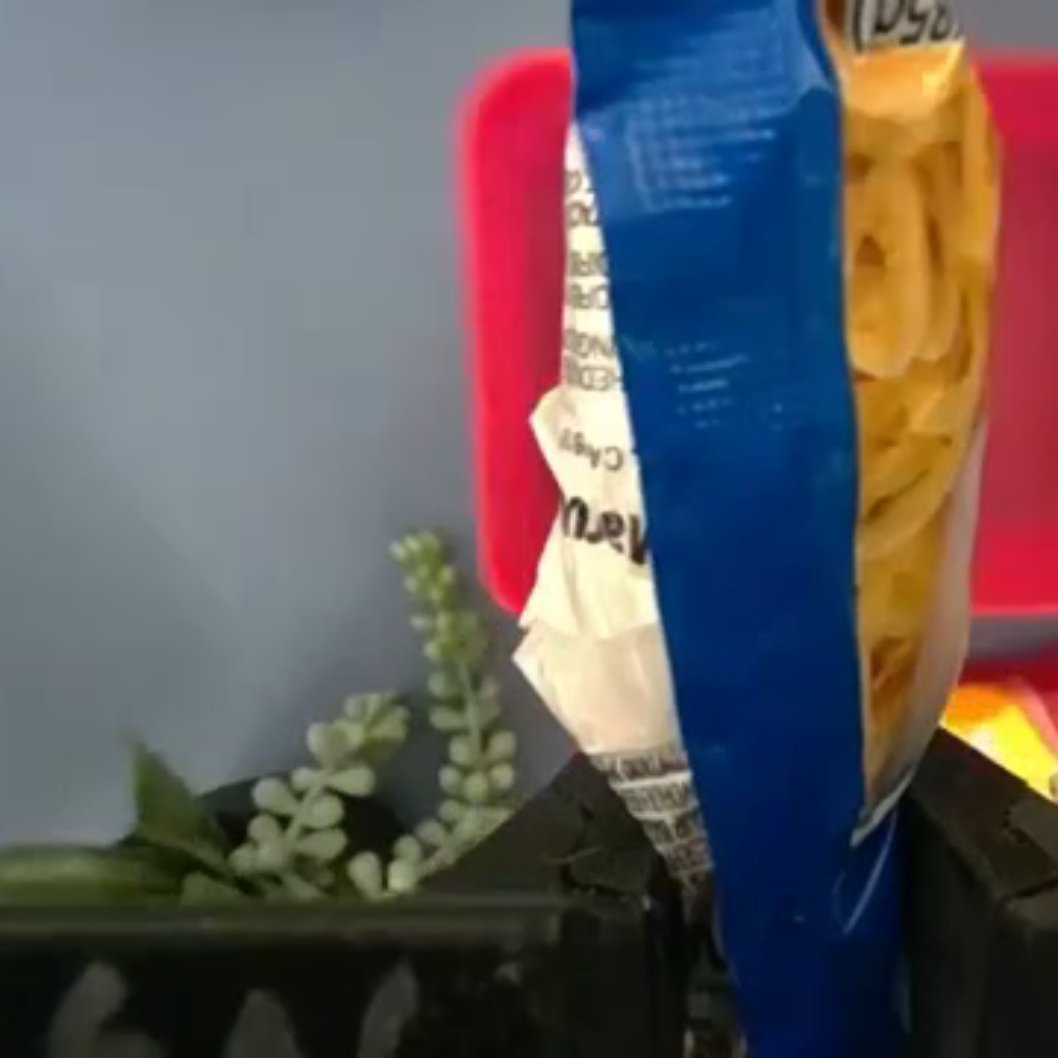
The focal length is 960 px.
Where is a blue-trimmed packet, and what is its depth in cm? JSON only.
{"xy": [786, 136], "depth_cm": 4.9}
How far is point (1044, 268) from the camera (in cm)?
26.8
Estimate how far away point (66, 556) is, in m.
0.269
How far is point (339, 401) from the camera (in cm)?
26.5
